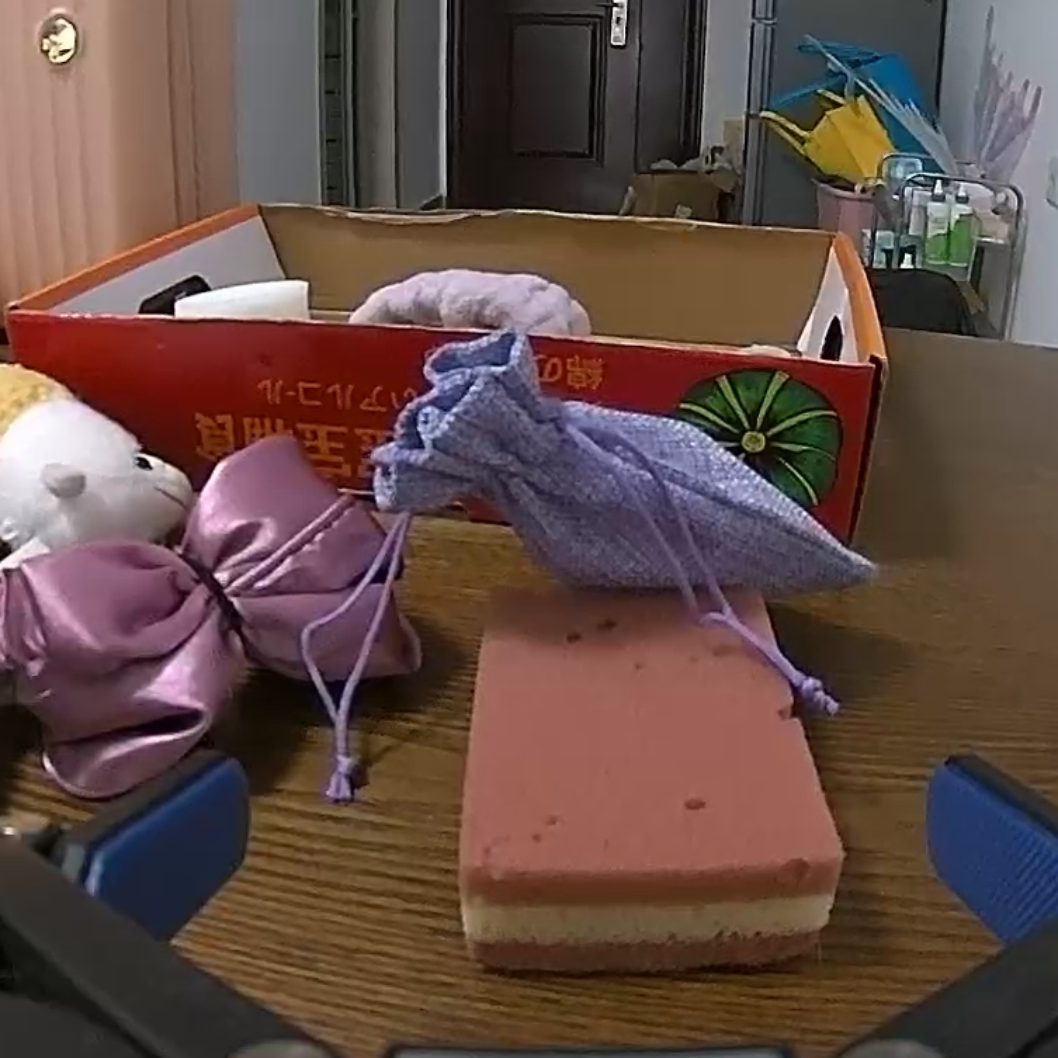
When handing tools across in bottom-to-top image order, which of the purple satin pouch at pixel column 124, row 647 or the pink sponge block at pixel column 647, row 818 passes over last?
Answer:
The purple satin pouch.
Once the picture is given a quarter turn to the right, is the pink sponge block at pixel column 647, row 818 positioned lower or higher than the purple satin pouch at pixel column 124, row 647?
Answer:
Lower.
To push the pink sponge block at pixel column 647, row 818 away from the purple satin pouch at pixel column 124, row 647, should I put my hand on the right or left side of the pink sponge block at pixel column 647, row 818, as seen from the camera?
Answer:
Left.
